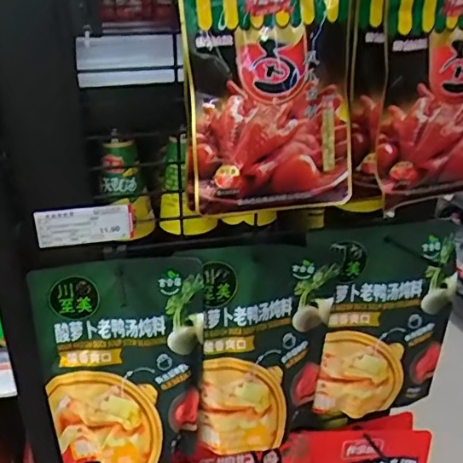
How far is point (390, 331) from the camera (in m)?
0.631
